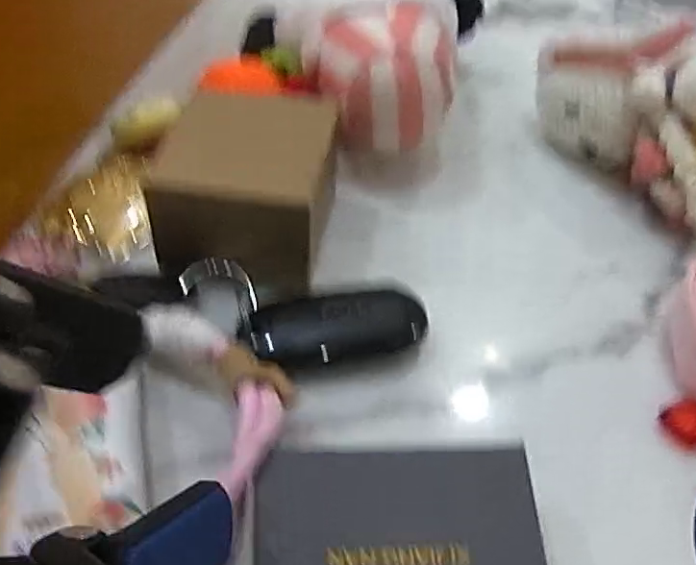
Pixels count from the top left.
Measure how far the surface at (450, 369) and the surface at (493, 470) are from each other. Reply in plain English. Estimated: 65 mm.
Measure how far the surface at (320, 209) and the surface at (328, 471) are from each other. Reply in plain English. Estimated: 106 mm.
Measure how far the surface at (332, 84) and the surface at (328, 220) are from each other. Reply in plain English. Estimated: 54 mm.
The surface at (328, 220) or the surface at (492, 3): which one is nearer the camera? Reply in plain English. That would be the surface at (328, 220).
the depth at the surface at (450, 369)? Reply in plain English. 244 mm or so.
